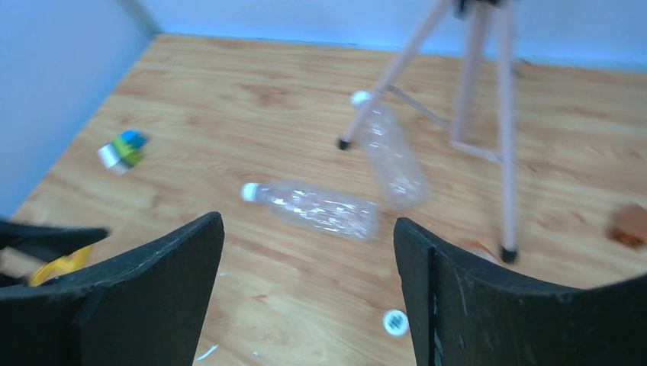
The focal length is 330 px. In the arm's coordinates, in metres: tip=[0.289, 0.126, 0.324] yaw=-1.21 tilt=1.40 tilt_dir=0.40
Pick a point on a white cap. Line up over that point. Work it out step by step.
White cap: at (396, 320)
Spot straight below the gripper: (373, 314)
Offset right in the picture ≈ 0.027 m
Offset up in the picture ≈ -0.009 m
Picture right, in the arm's axes = (cos(yaw), sin(yaw)) = (cos(-1.21), sin(-1.21)) = (0.353, -0.936)
Picture up, in the arm's axes = (-sin(yaw), cos(yaw)) = (0.936, 0.353)
Move = offset right · picture right + offset up · picture up = 0.027 · (0.353, -0.936) + (-0.009) · (0.936, 0.353) = (0.001, -0.028) m
New position = tip + move = (0.289, 0.126) + (0.001, -0.028) = (0.290, 0.098) m
Distance to move = √(0.001² + (-0.028)²) = 0.028 m
Lined up before moving (within 0.02 m)? 0.028 ≥ 0.02, so no
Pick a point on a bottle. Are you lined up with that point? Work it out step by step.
Bottle: at (315, 207)
Spot straight below the gripper: (373, 314)
Offset right in the picture ≈ -0.064 m
Offset up in the picture ≈ 0.131 m
Picture right, in the arm's axes = (cos(yaw), sin(yaw)) = (cos(-1.21), sin(-1.21)) = (0.353, -0.936)
Picture up, in the arm's axes = (-sin(yaw), cos(yaw)) = (0.936, 0.353)
Move = offset right · picture right + offset up · picture up = -0.064 · (0.353, -0.936) + 0.131 · (0.936, 0.353) = (0.100, 0.106) m
New position = tip + move = (0.289, 0.126) + (0.100, 0.106) = (0.389, 0.232) m
Distance to move = √(0.100² + 0.106²) = 0.146 m
Lined up (within 0.02 m)? 0.146 ≥ 0.02, so no
